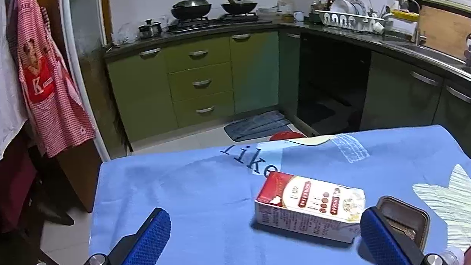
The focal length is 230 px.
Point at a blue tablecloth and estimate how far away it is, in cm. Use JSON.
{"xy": [196, 193], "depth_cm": 29.1}
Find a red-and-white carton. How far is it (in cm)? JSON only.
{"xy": [308, 206], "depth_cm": 23.3}
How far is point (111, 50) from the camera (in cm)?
120.9
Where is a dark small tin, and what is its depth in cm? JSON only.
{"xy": [404, 219], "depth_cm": 23.4}
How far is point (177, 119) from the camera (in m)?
1.659
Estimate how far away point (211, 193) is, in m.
0.291
